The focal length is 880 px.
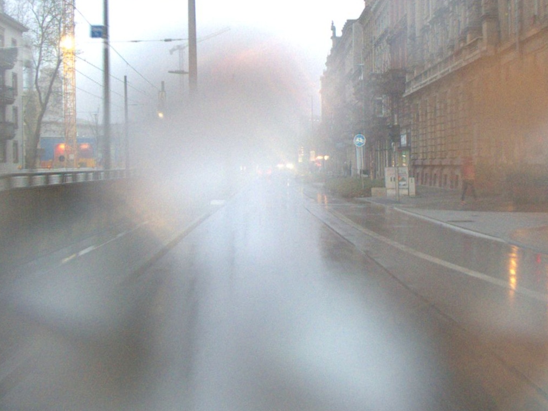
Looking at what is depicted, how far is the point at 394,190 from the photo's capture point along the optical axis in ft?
148

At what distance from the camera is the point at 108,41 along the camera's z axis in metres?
14.2

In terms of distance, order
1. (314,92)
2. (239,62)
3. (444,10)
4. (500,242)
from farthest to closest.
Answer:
(444,10), (314,92), (239,62), (500,242)

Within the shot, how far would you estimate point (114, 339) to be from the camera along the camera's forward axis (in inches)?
306

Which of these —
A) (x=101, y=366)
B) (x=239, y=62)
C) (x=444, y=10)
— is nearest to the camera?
(x=101, y=366)

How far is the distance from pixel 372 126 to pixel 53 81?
3275 centimetres

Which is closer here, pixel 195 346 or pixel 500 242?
pixel 195 346

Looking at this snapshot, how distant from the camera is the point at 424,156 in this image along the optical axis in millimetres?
60695

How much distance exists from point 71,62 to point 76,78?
27 centimetres

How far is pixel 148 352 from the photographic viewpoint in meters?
7.14

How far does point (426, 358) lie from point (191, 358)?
1903mm

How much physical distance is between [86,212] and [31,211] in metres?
2.54

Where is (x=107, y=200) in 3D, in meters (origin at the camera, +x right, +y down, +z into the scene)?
(-2.46, -0.07, 13.00)

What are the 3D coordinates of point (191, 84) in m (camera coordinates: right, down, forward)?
(-3.09, -4.32, 32.64)

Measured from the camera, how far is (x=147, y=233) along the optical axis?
16120 millimetres

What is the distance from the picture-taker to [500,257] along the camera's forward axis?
744 inches

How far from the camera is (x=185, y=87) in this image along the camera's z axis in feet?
107

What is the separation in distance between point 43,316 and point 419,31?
55182mm

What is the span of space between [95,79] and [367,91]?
3296 cm

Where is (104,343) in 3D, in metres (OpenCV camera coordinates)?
(-1.44, 1.12, 7.55)

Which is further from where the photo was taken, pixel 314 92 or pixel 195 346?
pixel 314 92

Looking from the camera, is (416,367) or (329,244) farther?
(329,244)

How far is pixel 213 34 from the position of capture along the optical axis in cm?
3245
